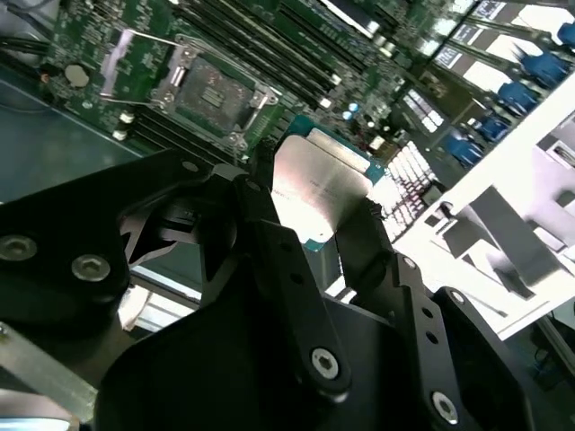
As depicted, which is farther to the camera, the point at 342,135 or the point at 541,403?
the point at 342,135

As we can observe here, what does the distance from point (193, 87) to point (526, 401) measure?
32.4 centimetres

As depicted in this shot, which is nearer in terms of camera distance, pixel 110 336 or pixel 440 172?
pixel 110 336

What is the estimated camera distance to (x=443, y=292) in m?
0.110

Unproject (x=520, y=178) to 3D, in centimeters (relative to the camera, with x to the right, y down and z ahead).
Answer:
(25.6, -3.9, 38.5)

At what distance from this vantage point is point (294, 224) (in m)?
0.156

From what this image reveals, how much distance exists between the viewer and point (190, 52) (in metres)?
0.306

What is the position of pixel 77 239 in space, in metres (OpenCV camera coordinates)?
(-0.040, 0.005, 0.067)

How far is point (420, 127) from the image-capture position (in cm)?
26.8

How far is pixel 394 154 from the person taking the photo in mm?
322

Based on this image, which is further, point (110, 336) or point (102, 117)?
point (102, 117)

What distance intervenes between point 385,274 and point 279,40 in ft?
0.834

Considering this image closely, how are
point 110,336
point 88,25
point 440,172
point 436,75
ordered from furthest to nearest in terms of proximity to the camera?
point 88,25 > point 436,75 > point 440,172 > point 110,336

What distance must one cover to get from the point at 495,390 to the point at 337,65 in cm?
28.7

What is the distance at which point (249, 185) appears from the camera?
10.9 centimetres

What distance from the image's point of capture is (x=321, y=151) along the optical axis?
0.138m

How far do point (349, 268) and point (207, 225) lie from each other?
6.1 centimetres

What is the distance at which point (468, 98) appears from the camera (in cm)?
22.8

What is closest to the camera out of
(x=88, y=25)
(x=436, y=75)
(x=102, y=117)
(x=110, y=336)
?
(x=110, y=336)

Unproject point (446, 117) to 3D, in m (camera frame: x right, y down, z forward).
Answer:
(0.108, -0.065, 0.238)

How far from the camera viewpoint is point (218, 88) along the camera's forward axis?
0.326 m

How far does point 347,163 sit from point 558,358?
1.362 meters

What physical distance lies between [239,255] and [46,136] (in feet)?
0.976
